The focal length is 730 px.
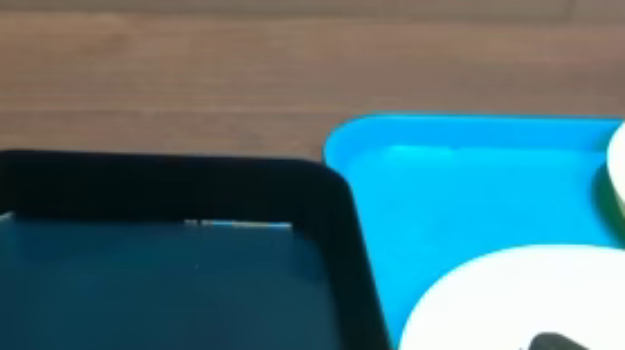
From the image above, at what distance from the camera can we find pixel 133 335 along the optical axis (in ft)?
1.007

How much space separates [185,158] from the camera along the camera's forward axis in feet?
1.150

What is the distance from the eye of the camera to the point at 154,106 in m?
0.472

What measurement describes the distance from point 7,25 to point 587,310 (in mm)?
452

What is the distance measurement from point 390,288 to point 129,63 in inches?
10.51

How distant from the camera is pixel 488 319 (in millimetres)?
328

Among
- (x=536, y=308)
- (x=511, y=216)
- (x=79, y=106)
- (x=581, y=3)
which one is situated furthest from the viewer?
(x=581, y=3)

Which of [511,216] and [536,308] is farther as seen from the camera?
[511,216]

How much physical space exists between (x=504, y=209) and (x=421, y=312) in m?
0.125

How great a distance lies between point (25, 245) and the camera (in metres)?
0.340

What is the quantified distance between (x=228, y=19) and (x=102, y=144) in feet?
0.698

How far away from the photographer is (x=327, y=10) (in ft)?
2.074

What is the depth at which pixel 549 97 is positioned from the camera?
21.14 inches

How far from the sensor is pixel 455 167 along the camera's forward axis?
0.445m

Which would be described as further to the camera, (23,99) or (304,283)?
(23,99)

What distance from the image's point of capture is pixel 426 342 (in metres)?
0.303

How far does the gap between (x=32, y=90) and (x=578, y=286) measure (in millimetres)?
342

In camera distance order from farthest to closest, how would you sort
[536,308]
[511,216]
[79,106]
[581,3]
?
1. [581,3]
2. [79,106]
3. [511,216]
4. [536,308]

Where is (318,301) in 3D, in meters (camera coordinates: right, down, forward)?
(0.001, 0.056, 0.339)

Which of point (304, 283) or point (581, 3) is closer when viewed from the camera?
point (304, 283)

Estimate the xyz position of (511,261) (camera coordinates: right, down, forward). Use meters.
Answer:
(0.083, 0.036, 0.343)

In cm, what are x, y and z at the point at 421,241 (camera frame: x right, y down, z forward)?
(5.2, 3.2, 38.6)

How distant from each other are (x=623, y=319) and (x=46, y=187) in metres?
0.263
